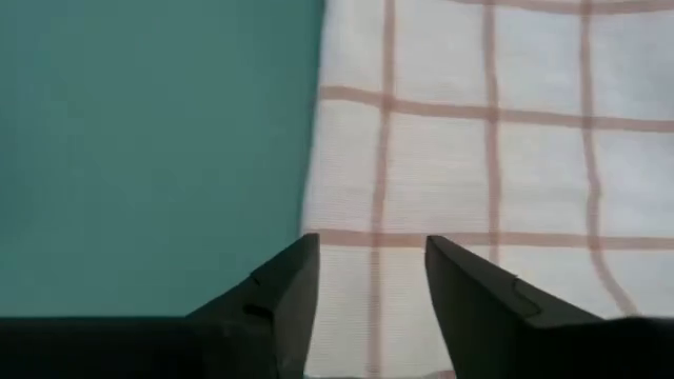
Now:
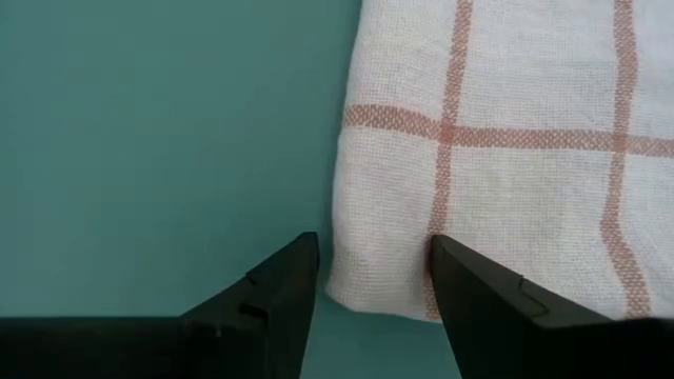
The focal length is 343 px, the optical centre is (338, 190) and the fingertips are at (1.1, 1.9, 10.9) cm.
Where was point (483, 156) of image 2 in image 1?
[403, 254]
